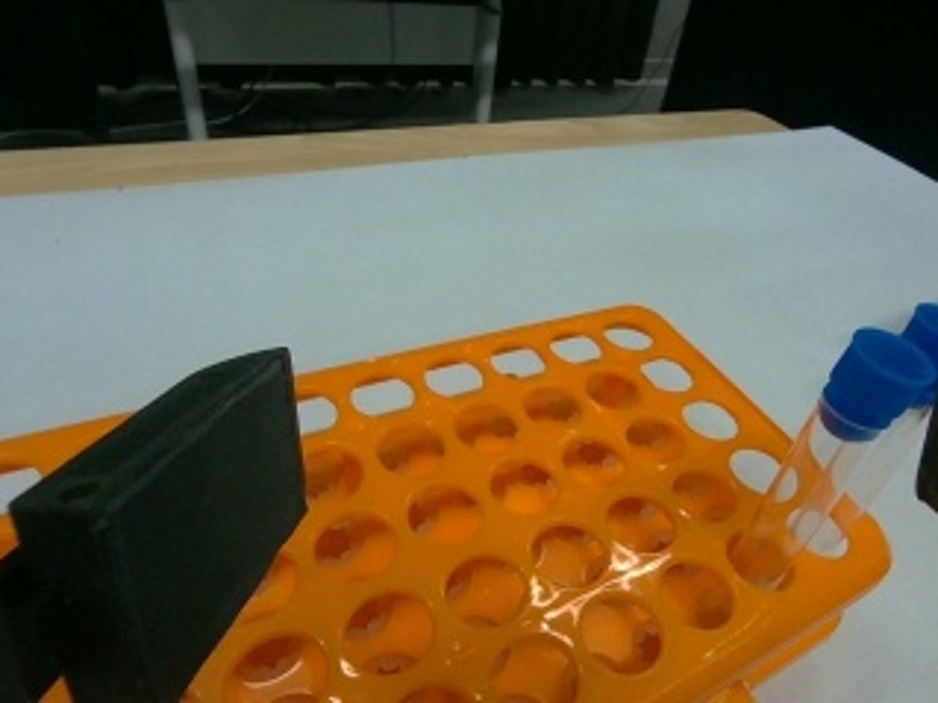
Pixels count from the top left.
- Tell me if the blue cap at pixel (x=886, y=372) would slide into a 1 inch opening without touching the sides. Return a boolean.
= True
